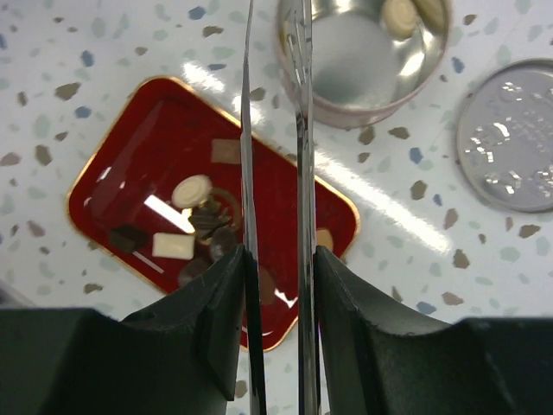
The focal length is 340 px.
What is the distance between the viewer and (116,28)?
321 millimetres

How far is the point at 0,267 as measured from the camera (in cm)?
33.5

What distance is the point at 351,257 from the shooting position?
1.062ft

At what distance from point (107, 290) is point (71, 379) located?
0.344 m

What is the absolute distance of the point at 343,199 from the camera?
0.989ft

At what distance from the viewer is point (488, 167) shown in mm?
313

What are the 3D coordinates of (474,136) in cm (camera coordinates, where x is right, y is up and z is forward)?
(17.8, 7.1, 31.3)

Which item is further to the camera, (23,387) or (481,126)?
(481,126)

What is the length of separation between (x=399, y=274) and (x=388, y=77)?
0.608ft

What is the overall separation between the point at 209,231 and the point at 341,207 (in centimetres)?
12.3

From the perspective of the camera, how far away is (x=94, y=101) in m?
0.325

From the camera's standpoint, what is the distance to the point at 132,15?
32.0 cm

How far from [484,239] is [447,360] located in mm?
329

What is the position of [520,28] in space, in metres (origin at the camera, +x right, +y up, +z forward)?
(0.218, 0.169, 0.309)

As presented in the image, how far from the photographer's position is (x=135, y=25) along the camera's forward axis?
0.321 m

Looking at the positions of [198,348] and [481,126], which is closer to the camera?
[198,348]

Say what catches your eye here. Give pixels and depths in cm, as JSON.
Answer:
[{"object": "red tray", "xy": [130, 164], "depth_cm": 32.4}]

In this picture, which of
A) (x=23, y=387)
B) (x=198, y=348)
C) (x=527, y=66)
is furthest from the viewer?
(x=527, y=66)
